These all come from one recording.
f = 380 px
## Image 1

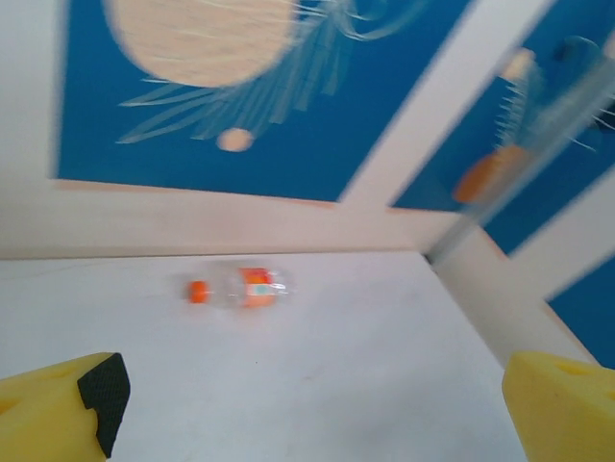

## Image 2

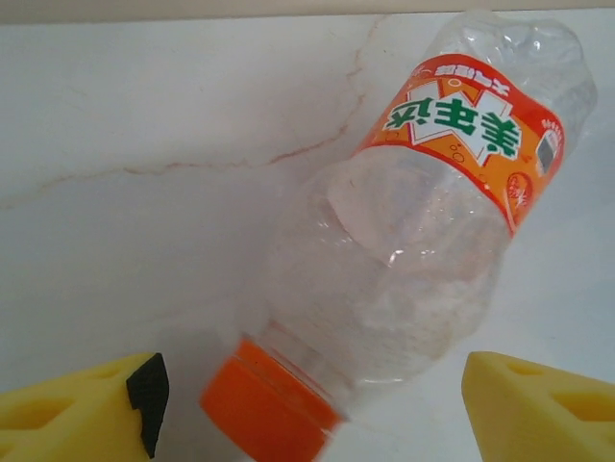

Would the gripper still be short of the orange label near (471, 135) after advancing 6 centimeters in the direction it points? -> no
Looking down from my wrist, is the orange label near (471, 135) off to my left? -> no
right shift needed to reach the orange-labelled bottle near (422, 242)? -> yes
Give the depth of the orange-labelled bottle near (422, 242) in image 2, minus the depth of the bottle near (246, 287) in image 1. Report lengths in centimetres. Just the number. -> -44.5
